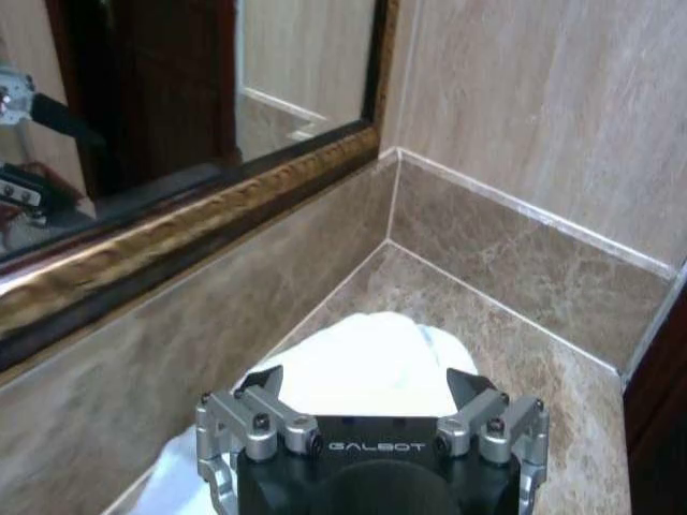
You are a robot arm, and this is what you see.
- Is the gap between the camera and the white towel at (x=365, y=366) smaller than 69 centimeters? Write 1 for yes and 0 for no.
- 1
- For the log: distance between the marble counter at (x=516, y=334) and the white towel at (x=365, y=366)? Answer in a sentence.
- A string stretched from the marble counter at (x=516, y=334) to the white towel at (x=365, y=366) would measure 29.1 centimeters.
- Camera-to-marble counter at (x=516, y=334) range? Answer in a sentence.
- The camera sees the marble counter at (x=516, y=334) at a depth of 50.0 centimeters.
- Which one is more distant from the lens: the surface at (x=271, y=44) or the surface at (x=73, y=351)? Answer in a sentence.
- Comparing the surface at (x=271, y=44) with the surface at (x=73, y=351), the object at greater depth is the surface at (x=271, y=44).
